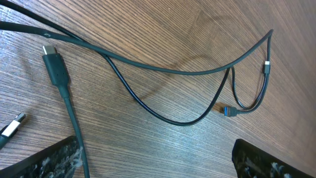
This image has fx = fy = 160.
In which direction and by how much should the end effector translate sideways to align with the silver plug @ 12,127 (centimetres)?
10.5 to the left
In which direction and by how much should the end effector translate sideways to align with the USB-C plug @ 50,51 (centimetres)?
8.3 to the left
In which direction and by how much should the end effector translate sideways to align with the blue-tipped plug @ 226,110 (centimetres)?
9.9 to the right
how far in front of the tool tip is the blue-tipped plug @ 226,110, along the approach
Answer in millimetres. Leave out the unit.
123
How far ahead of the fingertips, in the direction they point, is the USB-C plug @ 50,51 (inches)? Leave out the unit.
2.1
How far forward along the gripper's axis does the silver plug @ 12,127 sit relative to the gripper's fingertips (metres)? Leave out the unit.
0.020
